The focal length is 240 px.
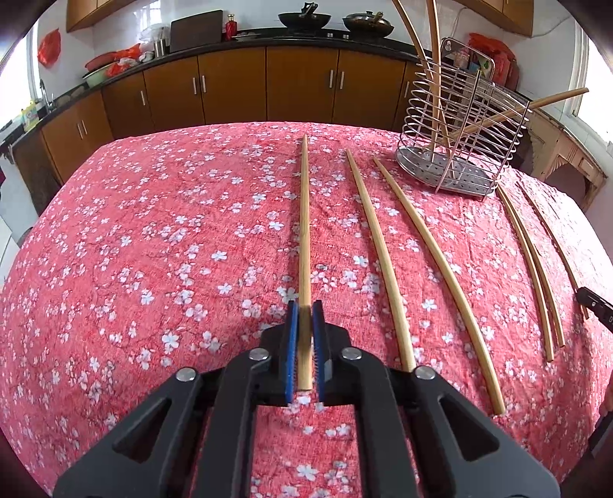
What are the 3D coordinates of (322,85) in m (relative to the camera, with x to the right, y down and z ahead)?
(0.086, -0.865, 1.035)

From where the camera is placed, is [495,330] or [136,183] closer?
[495,330]

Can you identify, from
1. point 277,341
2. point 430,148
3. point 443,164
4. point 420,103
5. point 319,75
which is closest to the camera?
point 277,341

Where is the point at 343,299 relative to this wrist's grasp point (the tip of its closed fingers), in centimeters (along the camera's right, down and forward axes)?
(2.2, -0.5, 0.4)

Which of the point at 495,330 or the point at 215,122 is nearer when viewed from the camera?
the point at 495,330

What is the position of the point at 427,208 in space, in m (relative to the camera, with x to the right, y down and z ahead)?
(0.112, -0.037, 0.196)

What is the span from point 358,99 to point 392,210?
122.3cm

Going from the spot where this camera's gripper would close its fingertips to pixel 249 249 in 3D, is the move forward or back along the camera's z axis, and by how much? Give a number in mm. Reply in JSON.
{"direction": "forward", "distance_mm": 24}

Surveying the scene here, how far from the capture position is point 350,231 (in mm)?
170

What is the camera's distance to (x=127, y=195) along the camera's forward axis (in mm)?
190

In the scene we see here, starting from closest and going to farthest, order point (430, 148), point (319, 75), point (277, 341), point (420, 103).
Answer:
point (277, 341) → point (430, 148) → point (319, 75) → point (420, 103)

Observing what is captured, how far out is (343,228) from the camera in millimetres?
171

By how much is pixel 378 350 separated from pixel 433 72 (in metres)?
0.220

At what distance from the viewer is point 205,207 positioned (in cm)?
18.0

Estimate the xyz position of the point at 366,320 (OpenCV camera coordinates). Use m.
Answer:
(0.035, 0.040, 0.127)

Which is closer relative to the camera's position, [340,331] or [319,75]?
[340,331]

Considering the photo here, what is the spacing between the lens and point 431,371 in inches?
2.47

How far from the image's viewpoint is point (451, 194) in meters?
0.215

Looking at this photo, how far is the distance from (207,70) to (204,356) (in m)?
1.371

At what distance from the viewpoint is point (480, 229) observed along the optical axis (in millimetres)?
184

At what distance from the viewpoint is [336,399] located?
63 mm

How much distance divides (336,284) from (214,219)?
0.103 meters

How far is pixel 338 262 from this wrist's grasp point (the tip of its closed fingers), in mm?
39

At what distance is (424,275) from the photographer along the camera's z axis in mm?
148

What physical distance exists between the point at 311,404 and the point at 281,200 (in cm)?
14.8

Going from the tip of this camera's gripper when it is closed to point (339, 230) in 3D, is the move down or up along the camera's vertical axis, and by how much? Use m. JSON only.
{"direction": "up", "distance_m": 0.048}
